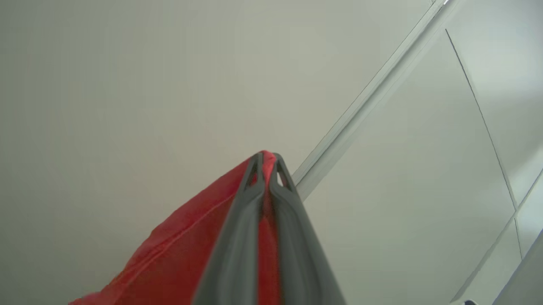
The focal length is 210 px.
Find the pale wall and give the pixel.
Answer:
[127, 84]

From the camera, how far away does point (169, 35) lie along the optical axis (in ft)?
1.01

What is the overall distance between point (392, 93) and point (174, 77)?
471 millimetres

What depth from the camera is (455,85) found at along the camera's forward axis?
554 millimetres

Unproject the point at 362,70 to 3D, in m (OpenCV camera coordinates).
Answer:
(0.207, -0.177, 0.467)

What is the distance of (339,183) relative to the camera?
0.49m

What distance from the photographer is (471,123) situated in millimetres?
603

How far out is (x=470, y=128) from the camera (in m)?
0.60

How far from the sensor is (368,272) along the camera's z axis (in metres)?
0.58

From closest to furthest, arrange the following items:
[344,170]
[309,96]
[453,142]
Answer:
[309,96]
[344,170]
[453,142]

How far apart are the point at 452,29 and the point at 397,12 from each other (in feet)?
0.58

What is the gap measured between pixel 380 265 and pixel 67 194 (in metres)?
0.74

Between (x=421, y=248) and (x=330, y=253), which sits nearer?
(x=330, y=253)

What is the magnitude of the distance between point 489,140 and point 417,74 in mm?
409

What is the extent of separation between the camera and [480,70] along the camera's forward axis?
55.9cm

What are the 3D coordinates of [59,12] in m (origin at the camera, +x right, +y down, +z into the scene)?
(-0.278, -0.181, 0.255)

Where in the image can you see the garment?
[178, 254]

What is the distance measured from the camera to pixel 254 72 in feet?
1.20
